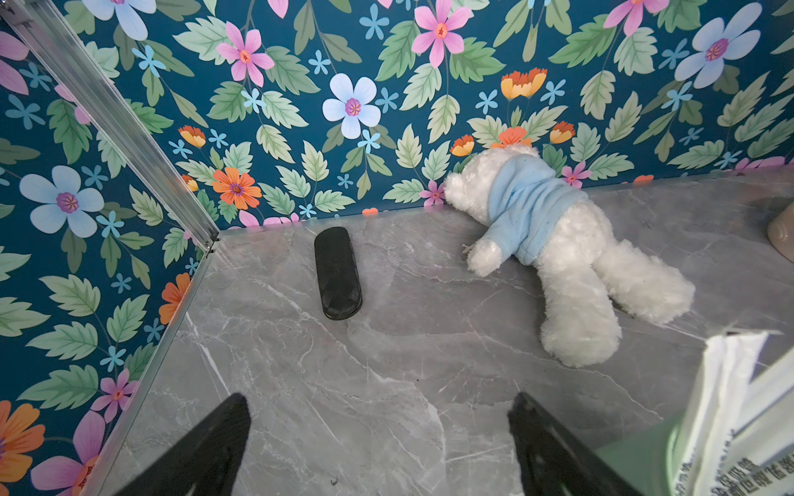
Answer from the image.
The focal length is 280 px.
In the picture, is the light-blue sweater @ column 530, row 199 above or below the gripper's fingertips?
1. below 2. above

2.

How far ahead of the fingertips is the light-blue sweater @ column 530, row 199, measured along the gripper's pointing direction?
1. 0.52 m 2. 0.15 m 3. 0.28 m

3.

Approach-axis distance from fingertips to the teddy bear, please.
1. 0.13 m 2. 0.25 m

2.

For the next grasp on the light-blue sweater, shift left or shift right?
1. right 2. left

1.

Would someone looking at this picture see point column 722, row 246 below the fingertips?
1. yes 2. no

2.

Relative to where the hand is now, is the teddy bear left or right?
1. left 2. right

2.

